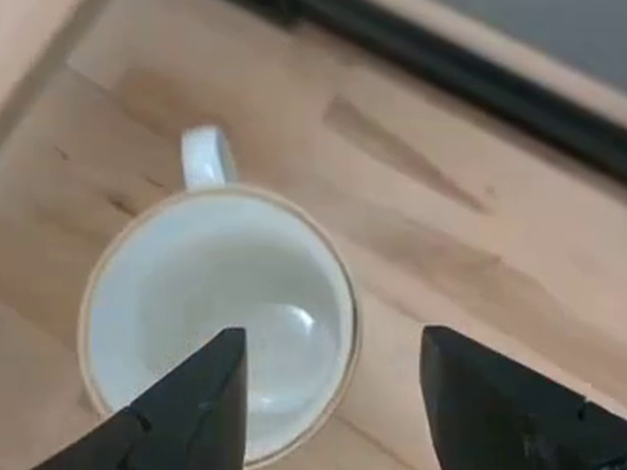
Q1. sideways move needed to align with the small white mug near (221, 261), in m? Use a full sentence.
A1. To be in line with the small white mug near (221, 261), the fingertips should slide 0.030 m to the left.

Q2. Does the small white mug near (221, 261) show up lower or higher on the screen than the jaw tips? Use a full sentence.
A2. In the photo, the small white mug near (221, 261) appears higher than the jaw tips.

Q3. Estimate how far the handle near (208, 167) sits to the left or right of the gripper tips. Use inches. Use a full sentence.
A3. The side offset from the fingertips to the handle near (208, 167) works out to 1.4 in to the left.

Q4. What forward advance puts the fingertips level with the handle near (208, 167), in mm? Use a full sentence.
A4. Looking down the gripper's axis, the fingertips are behind the handle near (208, 167) by 132 mm.

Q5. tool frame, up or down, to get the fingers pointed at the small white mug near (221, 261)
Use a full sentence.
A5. In the tool frame, pointing straight at the small white mug near (221, 261) requires the gripper to move down.

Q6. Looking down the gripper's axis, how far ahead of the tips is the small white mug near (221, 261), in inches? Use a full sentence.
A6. Counting only the direction the gripper points, the small white mug near (221, 261) is ahead of the jaw tips by 4.5 in.

